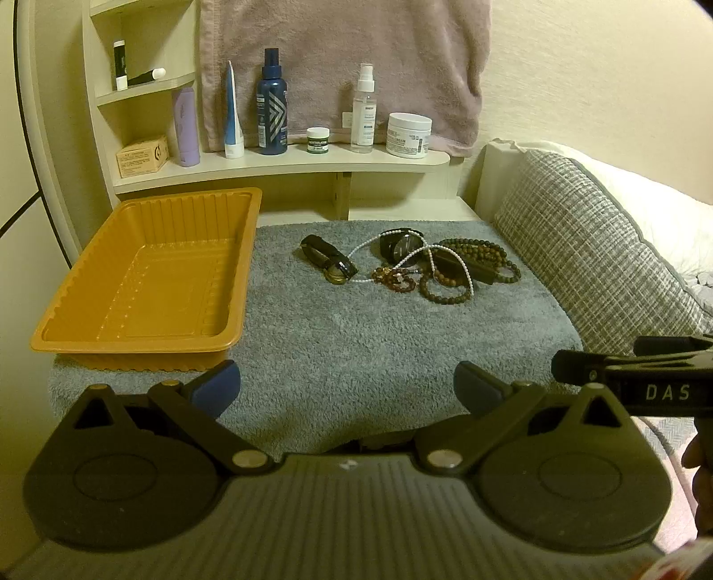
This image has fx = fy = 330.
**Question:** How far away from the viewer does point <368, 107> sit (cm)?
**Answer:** Close to 40.3 centimeters.

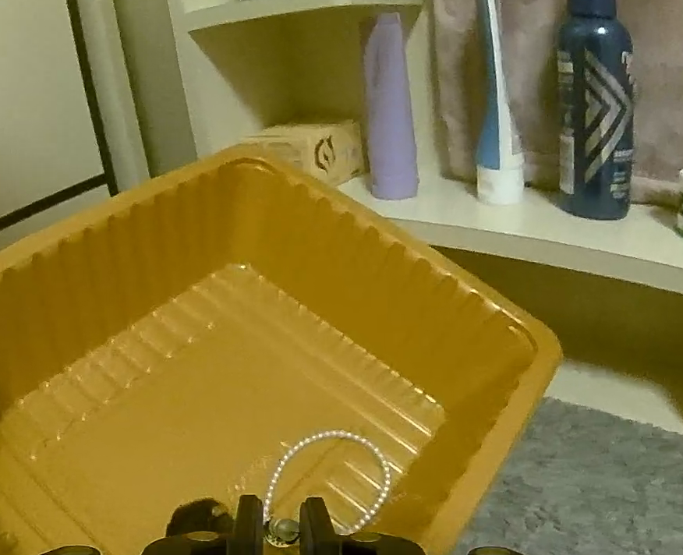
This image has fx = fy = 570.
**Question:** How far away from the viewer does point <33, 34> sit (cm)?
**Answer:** Close to 41.1 centimeters.

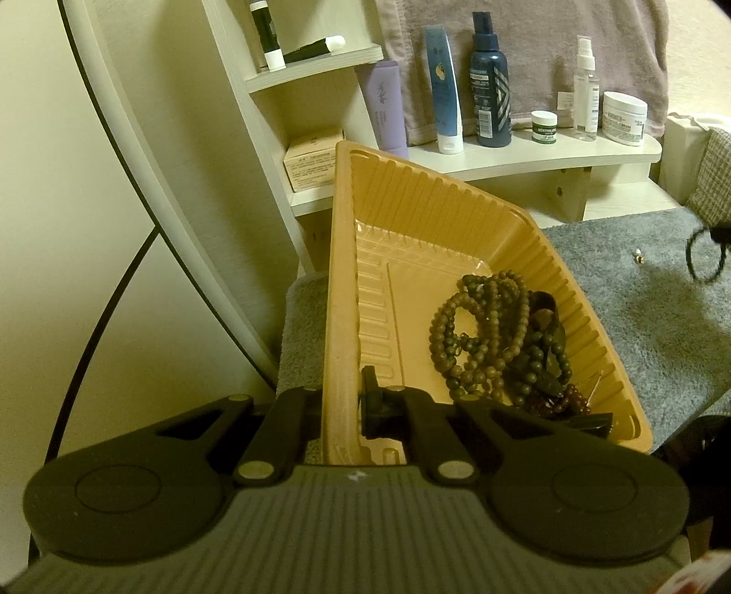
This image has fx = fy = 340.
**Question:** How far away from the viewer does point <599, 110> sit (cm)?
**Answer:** Close to 30.9 centimeters.

